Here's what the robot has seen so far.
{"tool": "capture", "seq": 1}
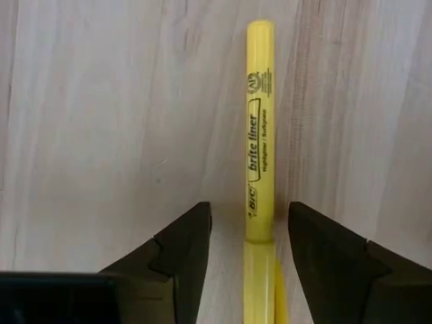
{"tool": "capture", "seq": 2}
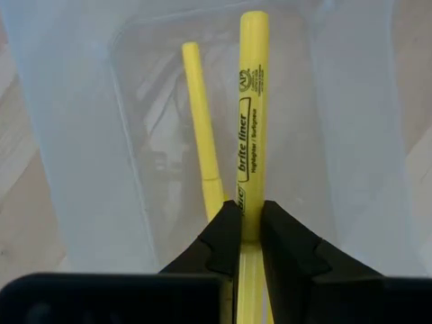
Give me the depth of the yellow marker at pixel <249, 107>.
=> About 3.6 inches.
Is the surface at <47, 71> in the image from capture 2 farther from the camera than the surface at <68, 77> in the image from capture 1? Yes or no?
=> Yes.
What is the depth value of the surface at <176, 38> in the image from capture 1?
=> About 4.0 inches.
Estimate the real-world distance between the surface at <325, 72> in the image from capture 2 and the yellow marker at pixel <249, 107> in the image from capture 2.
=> About 4.3 inches.
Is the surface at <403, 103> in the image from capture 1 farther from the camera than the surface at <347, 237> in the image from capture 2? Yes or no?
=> No.
